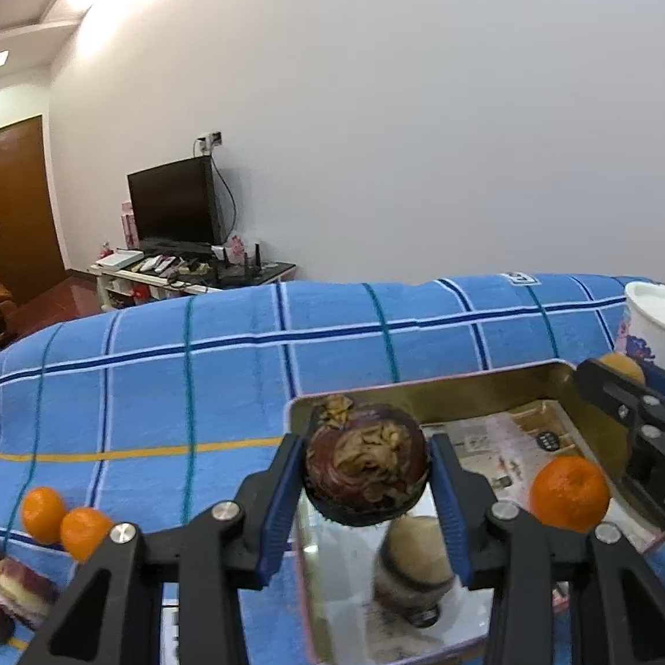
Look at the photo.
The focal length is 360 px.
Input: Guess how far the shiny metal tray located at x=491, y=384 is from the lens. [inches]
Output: 9.0 in
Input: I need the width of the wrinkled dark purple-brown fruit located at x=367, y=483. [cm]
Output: 4.0 cm
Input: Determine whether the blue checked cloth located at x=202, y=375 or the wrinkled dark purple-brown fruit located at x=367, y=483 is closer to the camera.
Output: The wrinkled dark purple-brown fruit
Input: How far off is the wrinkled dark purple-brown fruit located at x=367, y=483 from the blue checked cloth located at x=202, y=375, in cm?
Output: 19.5 cm
